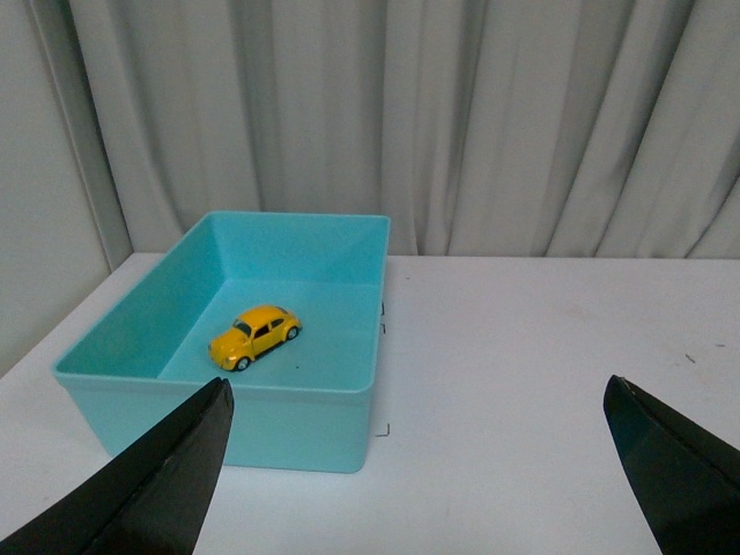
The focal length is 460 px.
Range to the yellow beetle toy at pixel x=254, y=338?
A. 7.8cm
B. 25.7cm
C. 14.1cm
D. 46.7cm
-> D. 46.7cm
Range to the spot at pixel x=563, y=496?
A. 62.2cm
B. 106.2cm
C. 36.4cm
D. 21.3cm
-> C. 36.4cm
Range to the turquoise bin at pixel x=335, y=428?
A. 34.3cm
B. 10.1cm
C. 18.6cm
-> A. 34.3cm
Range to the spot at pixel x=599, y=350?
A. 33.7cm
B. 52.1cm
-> B. 52.1cm
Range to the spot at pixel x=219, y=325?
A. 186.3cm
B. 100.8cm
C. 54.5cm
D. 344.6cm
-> C. 54.5cm
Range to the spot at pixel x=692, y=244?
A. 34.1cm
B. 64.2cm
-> B. 64.2cm
